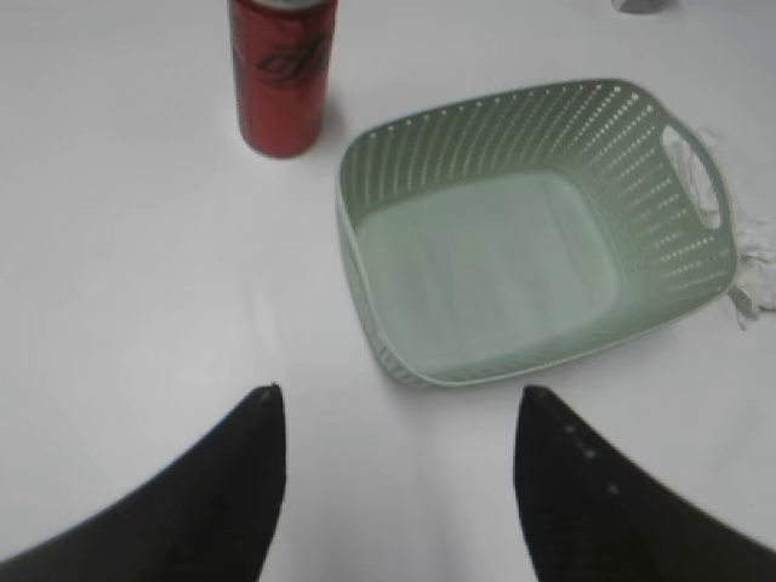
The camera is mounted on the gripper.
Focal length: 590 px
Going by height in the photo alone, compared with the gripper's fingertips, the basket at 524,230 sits higher.
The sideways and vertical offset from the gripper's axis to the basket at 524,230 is 0.087 m to the right and 0.043 m down.
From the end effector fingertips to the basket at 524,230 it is 0.302 m.
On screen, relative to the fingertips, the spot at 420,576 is lower.
